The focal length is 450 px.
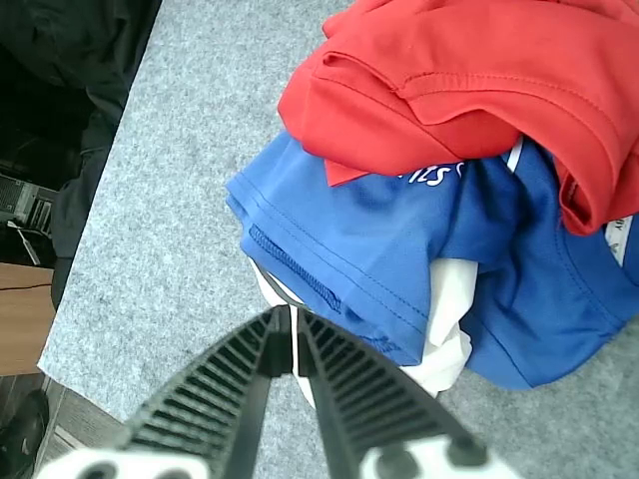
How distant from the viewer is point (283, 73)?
14.16 inches

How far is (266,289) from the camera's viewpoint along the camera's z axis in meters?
0.291

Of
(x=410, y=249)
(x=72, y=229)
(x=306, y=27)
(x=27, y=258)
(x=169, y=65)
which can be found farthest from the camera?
(x=27, y=258)

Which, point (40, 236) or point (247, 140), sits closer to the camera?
point (247, 140)

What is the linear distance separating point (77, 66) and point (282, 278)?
43.2cm

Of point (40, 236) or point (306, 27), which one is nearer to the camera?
point (306, 27)

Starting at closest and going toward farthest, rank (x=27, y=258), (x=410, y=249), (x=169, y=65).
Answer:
(x=410, y=249), (x=169, y=65), (x=27, y=258)

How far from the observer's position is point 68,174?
143.0 cm

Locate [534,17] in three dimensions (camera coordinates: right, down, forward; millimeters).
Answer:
(97, -100, 202)

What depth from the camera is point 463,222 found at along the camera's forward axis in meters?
0.216

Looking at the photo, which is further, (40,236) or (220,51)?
(40,236)

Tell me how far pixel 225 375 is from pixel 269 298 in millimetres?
189

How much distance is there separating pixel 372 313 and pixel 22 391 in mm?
1582

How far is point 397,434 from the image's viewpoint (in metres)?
0.083

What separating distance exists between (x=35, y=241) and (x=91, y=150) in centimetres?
66.8

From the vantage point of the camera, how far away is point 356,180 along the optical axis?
265 mm

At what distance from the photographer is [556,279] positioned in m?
0.252

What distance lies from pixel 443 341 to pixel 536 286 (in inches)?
3.16

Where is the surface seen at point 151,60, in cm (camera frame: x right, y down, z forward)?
(-15.6, -16.9, 42.4)

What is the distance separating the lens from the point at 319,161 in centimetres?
27.6

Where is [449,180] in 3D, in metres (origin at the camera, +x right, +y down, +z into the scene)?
(0.067, -0.031, 0.229)

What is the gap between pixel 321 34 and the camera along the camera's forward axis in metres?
0.350

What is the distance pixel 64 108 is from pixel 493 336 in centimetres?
96.0
